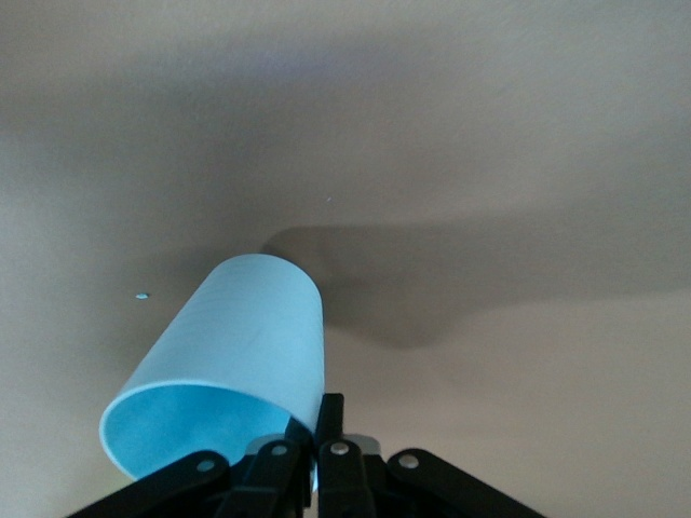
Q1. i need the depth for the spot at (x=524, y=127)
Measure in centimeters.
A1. It's about 17.2 cm away.

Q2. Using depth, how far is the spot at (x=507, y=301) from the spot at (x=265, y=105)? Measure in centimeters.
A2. Just about 15.5 cm.

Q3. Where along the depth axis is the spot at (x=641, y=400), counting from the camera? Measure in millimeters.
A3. That's 240 mm.

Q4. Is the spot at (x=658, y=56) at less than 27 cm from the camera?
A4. Yep.

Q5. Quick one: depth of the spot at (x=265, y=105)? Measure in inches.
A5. It's 7.3 in away.

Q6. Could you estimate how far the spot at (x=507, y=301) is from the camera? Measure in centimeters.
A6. The camera is 21.9 cm from the spot at (x=507, y=301).

